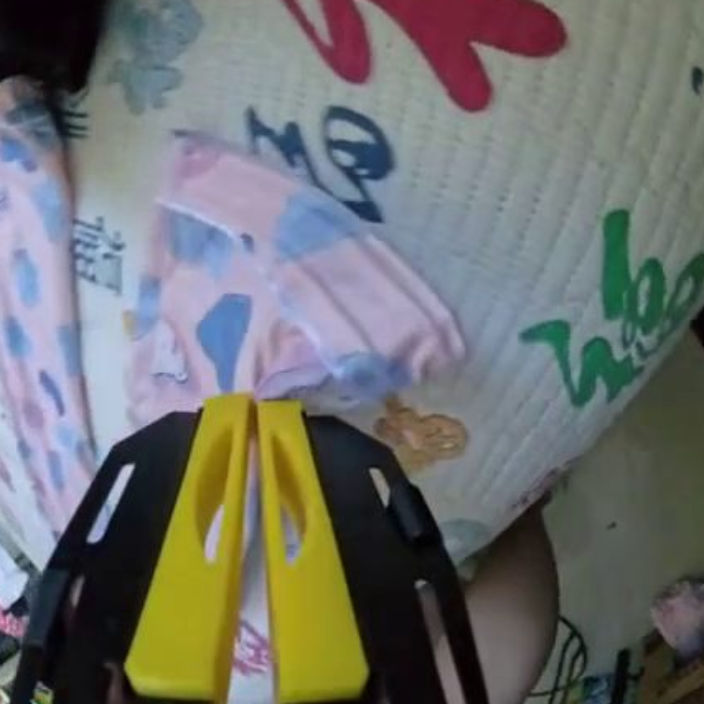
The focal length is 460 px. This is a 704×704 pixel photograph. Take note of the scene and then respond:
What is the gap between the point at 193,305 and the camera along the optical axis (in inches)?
10.45

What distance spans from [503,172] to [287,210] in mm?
100

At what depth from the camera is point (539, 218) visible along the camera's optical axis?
179mm

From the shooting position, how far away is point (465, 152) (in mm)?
180

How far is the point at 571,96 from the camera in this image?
15.5 centimetres

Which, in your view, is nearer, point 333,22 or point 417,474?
point 333,22

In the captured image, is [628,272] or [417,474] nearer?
[628,272]

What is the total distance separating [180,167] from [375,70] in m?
0.12

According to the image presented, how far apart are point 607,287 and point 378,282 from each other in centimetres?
10.0

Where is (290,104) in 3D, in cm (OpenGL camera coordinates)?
(-2.5, 11.7, -20.4)

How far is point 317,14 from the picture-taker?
181 mm

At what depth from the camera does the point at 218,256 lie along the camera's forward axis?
0.24 m

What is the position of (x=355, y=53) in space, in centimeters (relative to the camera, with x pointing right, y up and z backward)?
(0.6, 12.9, -18.2)

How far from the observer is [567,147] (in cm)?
16.3

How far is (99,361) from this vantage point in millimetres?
354

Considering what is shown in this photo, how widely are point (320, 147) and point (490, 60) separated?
0.278 ft

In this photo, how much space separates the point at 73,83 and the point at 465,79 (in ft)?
0.81

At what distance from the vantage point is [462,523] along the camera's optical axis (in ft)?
0.87

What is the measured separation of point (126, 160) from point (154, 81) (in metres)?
0.06

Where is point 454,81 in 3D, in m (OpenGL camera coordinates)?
(0.044, 0.107, -0.170)
